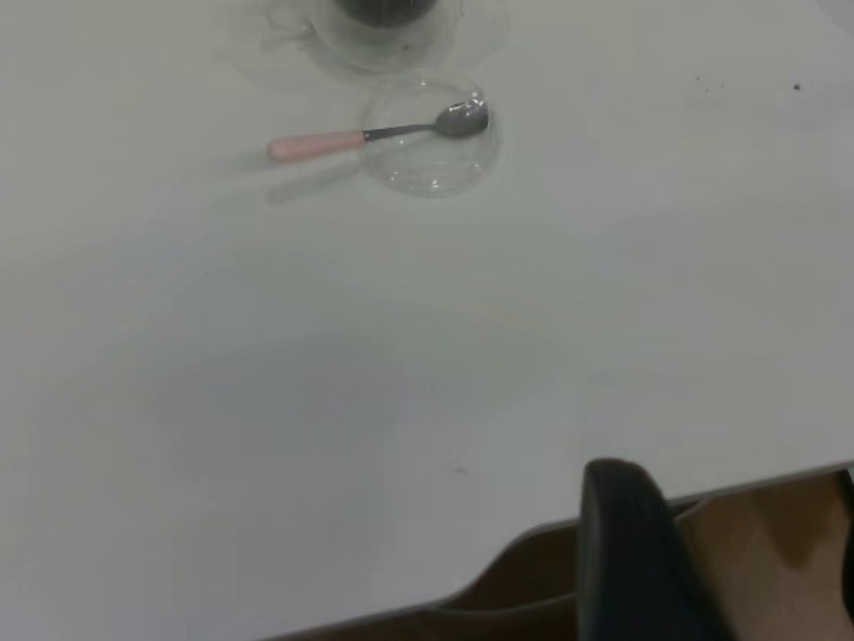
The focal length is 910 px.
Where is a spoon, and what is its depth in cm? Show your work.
Location: (464, 119)
Edges: (271, 158), (487, 114)
Size in pixels = sqrt((487 - 271)**2 + (158 - 114)**2) = 220 px
True size ~ 13.6 cm
Depth = focal length * true size / size in pixels = 910 * 13.6 / 220 = 56.3 cm
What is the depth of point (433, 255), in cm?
52.8
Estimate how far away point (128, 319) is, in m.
0.51
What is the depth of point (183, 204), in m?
0.54
